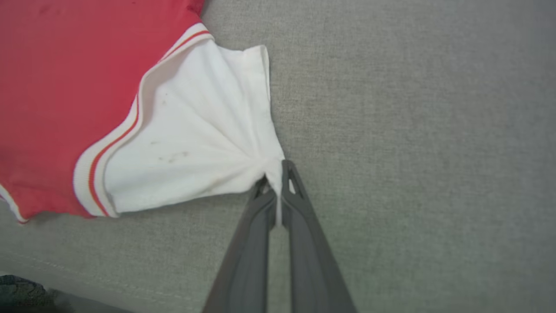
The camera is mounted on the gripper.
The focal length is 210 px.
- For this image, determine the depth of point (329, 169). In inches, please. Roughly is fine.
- 5in
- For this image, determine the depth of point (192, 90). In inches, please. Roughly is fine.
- 6in
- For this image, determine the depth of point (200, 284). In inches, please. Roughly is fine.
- 5in
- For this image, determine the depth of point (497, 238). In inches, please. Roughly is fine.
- 5in
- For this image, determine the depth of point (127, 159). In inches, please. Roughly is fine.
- 5in
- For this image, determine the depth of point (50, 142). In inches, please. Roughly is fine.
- 6in
